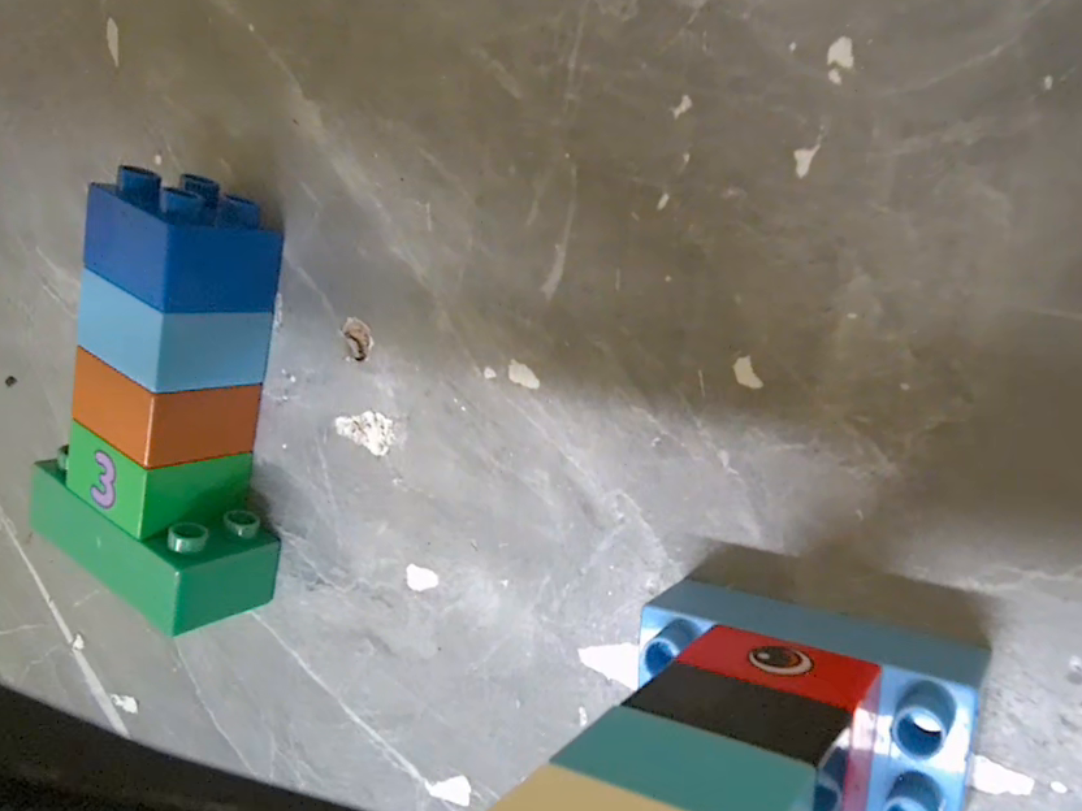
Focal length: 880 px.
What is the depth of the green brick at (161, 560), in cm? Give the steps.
Physical size ~ 6.4 cm
Opposite edges: (31, 525), (273, 590)
Apparent size = sqrt((273 - 31)**2 + (590 - 525)**2) = 251 px
Depth = focal length * physical size / apparent size = 880 * 6.4 / 251 = 22.4 cm
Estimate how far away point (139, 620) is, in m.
0.268
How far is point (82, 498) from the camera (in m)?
0.219
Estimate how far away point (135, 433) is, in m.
0.205
